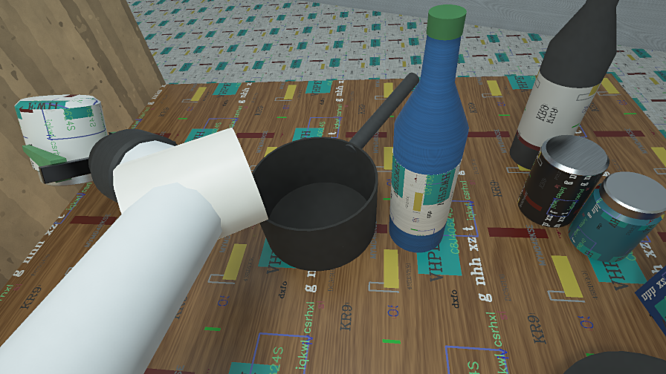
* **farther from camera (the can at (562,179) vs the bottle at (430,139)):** the can
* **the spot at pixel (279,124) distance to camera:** 71.0 cm
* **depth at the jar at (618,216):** 39.6 cm
